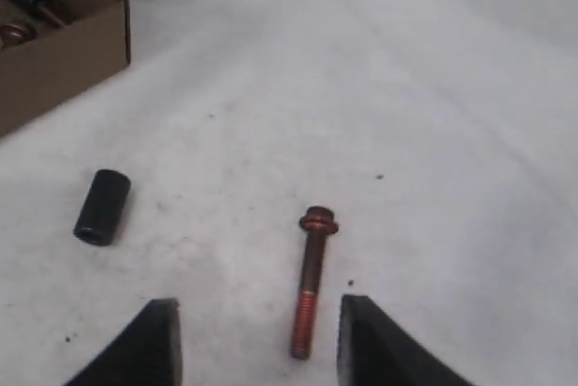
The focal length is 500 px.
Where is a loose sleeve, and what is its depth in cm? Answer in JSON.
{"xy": [101, 206], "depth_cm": 23.6}
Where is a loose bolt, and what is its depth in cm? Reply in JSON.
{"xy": [310, 283], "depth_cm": 24.7}
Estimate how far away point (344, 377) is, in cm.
11.4
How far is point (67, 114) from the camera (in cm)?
27.7
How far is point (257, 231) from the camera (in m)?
0.266
